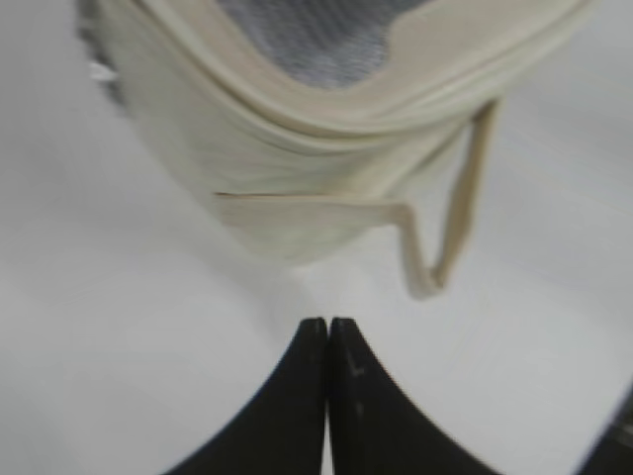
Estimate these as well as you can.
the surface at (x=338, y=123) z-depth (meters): 0.143
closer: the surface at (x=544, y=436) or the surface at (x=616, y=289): surface at (x=544, y=436)
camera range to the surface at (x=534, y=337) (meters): 0.274
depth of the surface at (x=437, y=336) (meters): 0.265
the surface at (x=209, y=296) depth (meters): 0.254
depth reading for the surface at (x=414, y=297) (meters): 0.271
